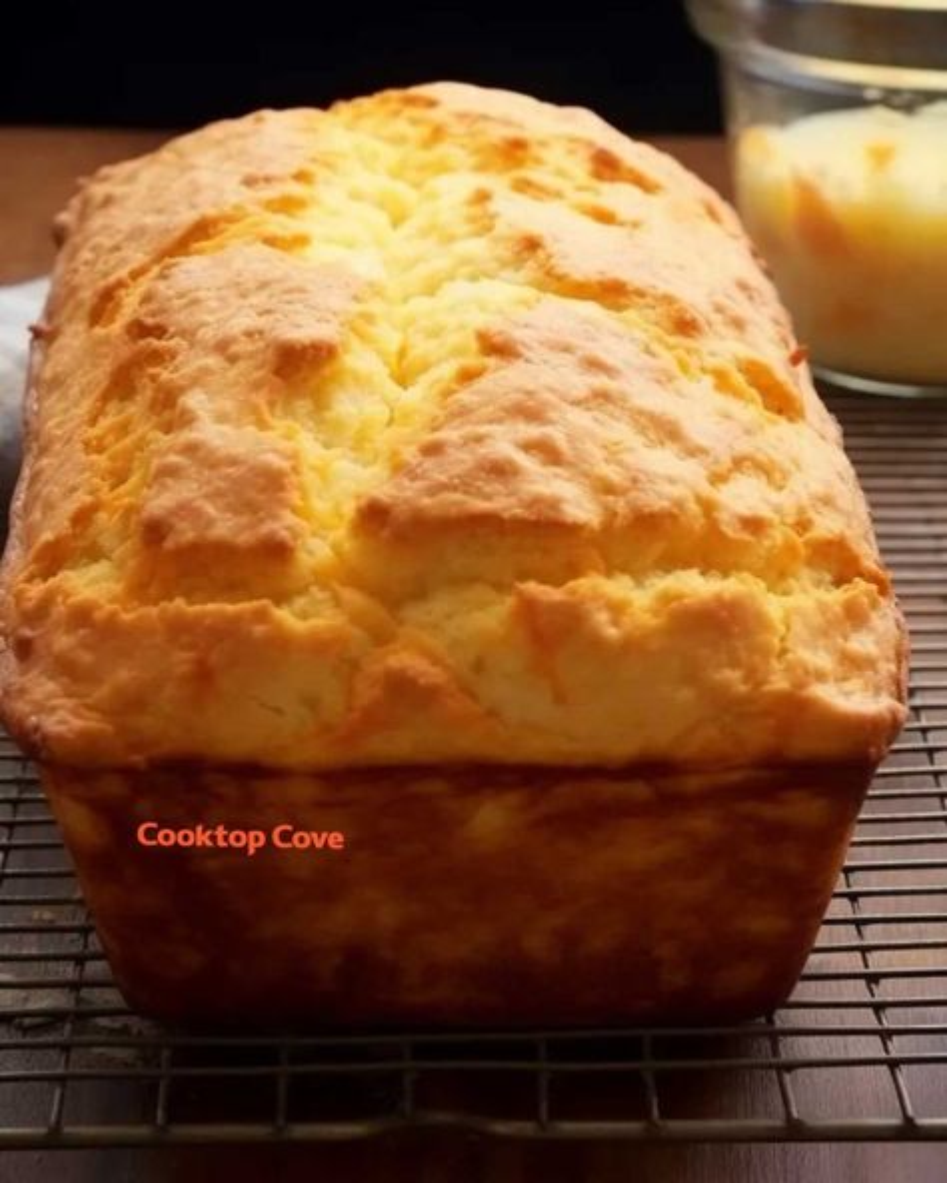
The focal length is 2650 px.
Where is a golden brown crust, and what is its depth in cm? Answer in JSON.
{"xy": [464, 892], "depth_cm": 36.3}
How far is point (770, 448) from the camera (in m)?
0.393
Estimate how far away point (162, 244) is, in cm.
44.5
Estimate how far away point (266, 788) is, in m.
0.352
